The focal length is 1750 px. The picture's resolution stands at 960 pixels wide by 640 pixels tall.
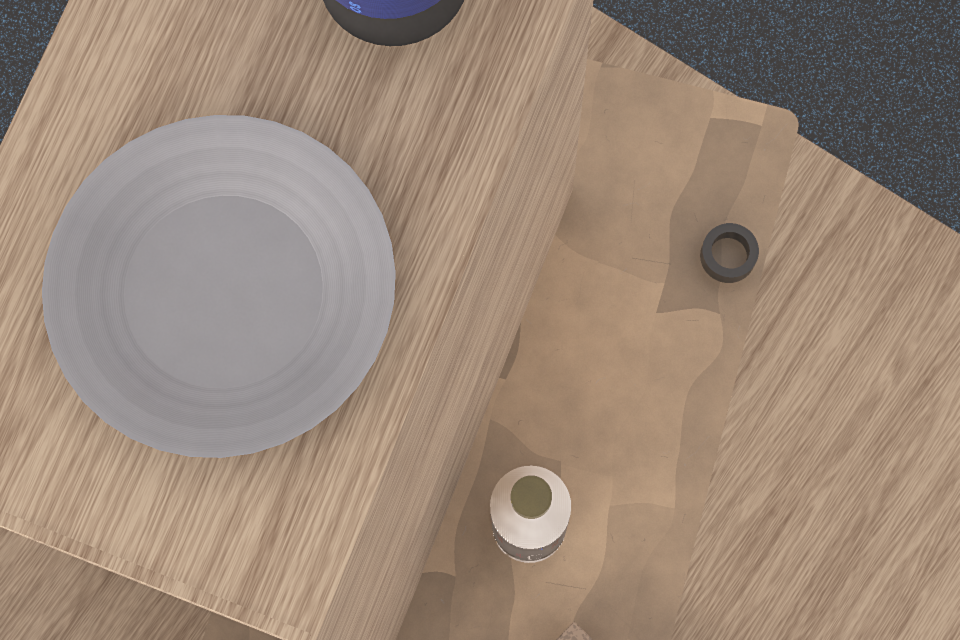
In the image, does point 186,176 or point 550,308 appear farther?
point 550,308

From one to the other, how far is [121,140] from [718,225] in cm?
62.3

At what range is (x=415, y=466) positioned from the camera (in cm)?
109.3

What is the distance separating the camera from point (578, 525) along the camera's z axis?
143.3cm

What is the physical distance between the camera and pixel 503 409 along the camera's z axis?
1.457 meters

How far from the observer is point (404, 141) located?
995 millimetres

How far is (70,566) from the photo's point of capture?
143.4 centimetres

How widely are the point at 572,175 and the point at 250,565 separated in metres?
0.597

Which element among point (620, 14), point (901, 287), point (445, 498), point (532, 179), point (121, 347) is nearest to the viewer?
point (121, 347)

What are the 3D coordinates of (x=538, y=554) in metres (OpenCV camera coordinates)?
(0.046, 0.184, 1.369)

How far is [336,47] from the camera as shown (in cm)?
100.9

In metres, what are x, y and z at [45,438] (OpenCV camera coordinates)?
(-0.239, 0.065, 0.959)

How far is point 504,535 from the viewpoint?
1305 millimetres

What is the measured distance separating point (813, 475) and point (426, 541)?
0.330 metres

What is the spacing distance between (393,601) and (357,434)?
1.145 ft

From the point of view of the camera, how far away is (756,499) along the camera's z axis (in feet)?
4.711

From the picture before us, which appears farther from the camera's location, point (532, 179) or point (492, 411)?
point (492, 411)
